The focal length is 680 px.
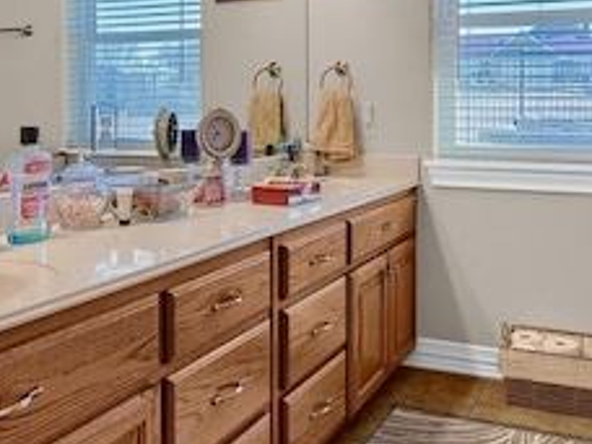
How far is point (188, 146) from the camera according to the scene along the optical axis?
7.89ft

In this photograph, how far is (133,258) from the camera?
1.54m

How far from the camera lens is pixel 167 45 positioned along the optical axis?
7.44ft

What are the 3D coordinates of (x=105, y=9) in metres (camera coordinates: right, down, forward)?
(-0.57, -0.65, 2.02)

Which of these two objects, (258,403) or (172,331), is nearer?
(172,331)

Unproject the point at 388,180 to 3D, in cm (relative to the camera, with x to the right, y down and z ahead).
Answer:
(41, -20, 297)

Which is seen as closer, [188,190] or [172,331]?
[172,331]

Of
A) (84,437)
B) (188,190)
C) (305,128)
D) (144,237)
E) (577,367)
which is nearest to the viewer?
(84,437)

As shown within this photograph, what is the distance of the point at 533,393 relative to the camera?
2677mm

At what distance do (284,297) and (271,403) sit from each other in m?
0.28

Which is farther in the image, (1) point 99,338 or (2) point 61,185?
(2) point 61,185

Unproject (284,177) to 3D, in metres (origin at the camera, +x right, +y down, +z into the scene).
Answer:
(-0.04, -0.19, 2.73)

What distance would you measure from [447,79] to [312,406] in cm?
151

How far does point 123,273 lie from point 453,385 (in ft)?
6.30

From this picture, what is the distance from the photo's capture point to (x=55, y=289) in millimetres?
1293

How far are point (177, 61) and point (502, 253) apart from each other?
5.15ft

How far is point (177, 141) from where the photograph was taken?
237 cm

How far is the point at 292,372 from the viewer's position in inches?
81.8

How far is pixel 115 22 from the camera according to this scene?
2067 mm

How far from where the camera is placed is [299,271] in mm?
2078

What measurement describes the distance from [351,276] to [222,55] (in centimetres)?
94

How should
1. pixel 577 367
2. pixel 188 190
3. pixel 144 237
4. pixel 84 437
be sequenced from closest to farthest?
1. pixel 84 437
2. pixel 144 237
3. pixel 188 190
4. pixel 577 367

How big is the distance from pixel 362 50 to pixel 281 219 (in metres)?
1.30
